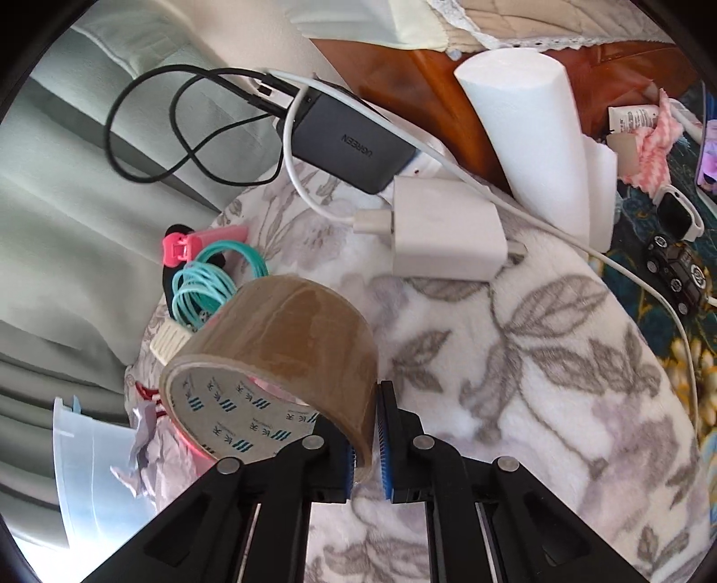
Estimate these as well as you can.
### quick q: the surface at (340, 312) farther from cam than the surface at (441, 341)? (Y/N)
N

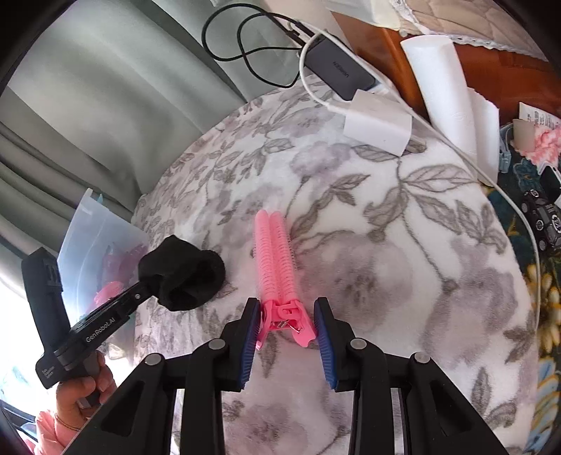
### quick q: the surface at (244, 256) farther from cam than the surface at (110, 271)? (Y/N)
N

